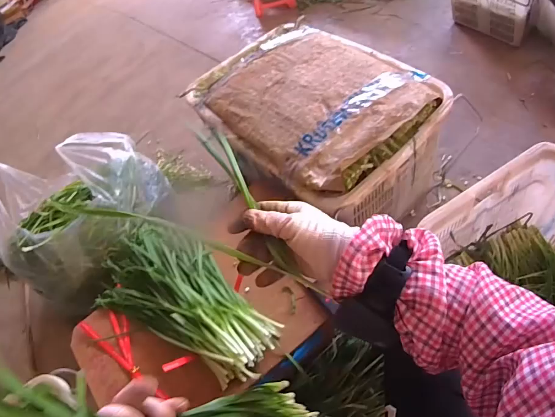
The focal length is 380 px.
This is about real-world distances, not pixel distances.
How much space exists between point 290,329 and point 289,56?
690 mm

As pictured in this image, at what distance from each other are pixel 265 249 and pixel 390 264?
0.456ft

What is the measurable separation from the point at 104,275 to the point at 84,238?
0.369ft

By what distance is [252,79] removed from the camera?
960 mm

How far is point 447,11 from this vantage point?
177.8cm

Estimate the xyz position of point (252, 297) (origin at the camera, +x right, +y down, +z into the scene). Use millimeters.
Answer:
(-46, 175, 735)

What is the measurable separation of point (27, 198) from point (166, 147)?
65.6cm

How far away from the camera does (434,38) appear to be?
63.09 inches

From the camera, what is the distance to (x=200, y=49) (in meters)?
1.981

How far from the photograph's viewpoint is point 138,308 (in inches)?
29.79

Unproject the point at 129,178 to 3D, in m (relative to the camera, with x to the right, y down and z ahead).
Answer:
(-0.382, -0.078, 0.929)

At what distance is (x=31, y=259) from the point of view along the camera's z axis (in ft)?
2.933

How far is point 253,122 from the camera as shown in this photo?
878mm

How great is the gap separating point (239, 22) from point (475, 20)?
1399 mm

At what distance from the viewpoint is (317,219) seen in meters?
0.387

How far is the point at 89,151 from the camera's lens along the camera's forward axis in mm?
944

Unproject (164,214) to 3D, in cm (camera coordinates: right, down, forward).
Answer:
(-32.2, 1.9, 105.0)
